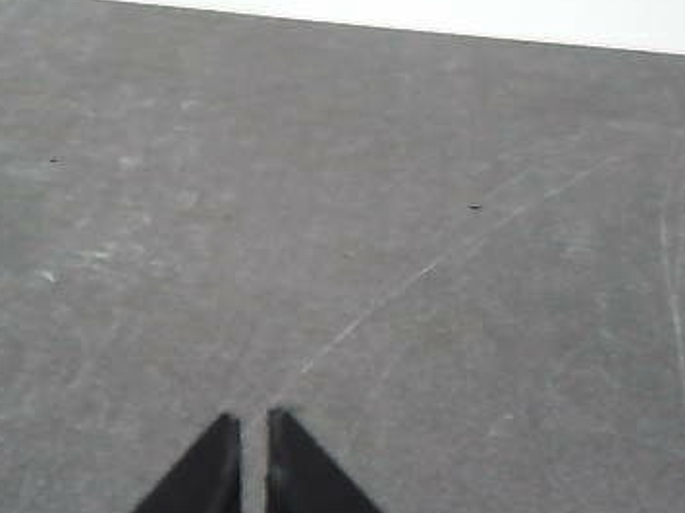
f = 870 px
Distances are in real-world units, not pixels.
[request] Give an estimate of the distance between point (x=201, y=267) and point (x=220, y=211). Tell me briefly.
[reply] Straight line: 52 mm.
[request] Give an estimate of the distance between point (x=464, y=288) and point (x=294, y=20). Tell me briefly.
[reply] Straight line: 378 mm.
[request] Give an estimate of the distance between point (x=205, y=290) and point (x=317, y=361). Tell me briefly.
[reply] Straight line: 64 mm.
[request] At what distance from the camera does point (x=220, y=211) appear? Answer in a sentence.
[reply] That's 430 mm.
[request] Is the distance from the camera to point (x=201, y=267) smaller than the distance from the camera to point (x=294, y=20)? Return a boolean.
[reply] true
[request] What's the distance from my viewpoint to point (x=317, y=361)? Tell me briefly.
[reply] Roughly 341 mm from the viewpoint.
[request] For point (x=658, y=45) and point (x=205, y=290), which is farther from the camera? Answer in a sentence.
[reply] That would be point (x=658, y=45).
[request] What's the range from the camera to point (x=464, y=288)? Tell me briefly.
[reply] Around 399 mm.
